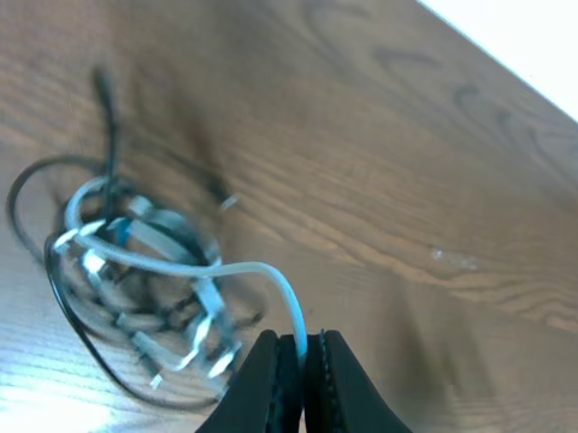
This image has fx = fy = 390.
- Give me the range from the camera to the surface at <198, 367>.
1. 0.358 m
2. 0.165 m
- 1. 0.358 m
- What's the z-distance of the surface at <530, 34> from the camera?
1. 0.767 m
2. 0.491 m
- 2. 0.491 m
- Please report the distance between the lens and the surface at <570, 344>.
1. 2.246 m
2. 1.190 m
3. 0.631 m
4. 4.238 m
- 3. 0.631 m
- how far is the surface at <568, 292> from the surface at <491, 37> in real life
1. 0.435 m
2. 0.302 m
- 1. 0.435 m
- Give the depth of the surface at <491, 37> relative to the camera.
1. 0.518 m
2. 0.884 m
- 1. 0.518 m
- How far does the surface at <570, 57> lie from the point of view of this shot?
1. 0.297 m
2. 0.506 m
- 2. 0.506 m
